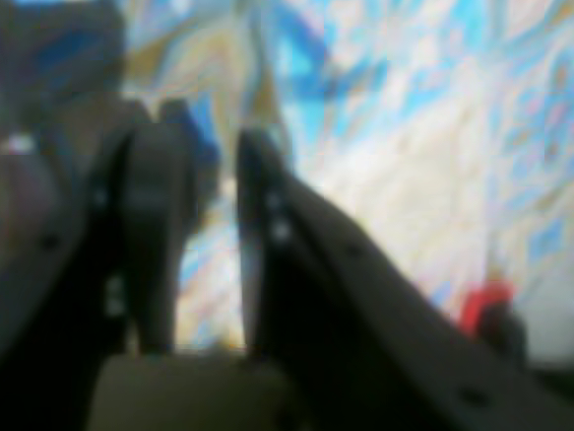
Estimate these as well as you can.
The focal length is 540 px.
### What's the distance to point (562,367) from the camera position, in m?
About 0.448 m from the camera.

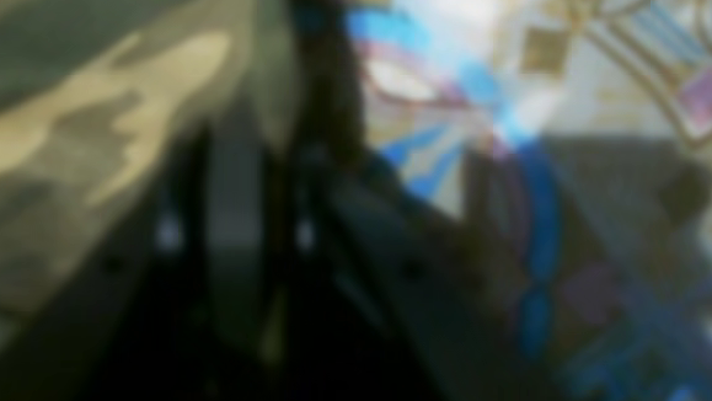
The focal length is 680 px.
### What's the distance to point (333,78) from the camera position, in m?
About 0.108 m from the camera.

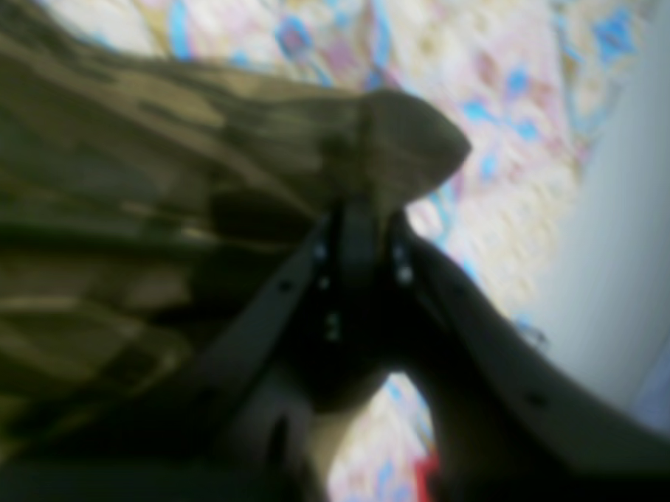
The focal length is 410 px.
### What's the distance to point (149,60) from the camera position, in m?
About 0.141 m from the camera.

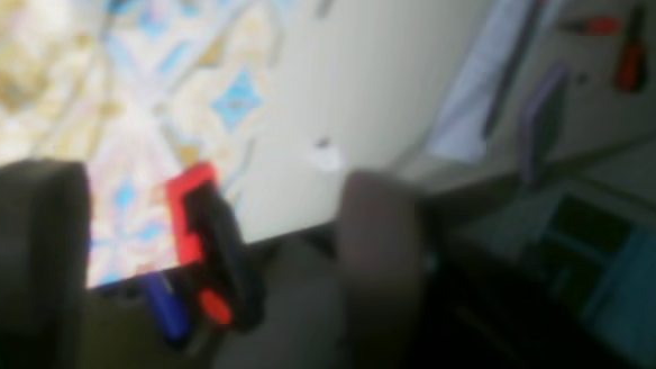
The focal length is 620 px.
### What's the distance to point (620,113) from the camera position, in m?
About 0.951 m from the camera.

